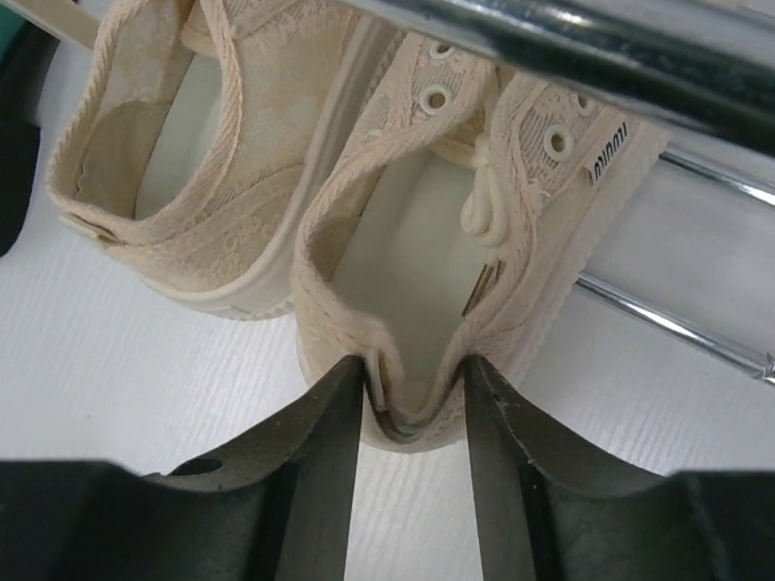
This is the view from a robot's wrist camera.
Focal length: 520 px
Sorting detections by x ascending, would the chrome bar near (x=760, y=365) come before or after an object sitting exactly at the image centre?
After.
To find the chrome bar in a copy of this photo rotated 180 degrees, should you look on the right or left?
Left.
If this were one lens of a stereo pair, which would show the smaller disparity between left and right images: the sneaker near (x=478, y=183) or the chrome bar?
The chrome bar.
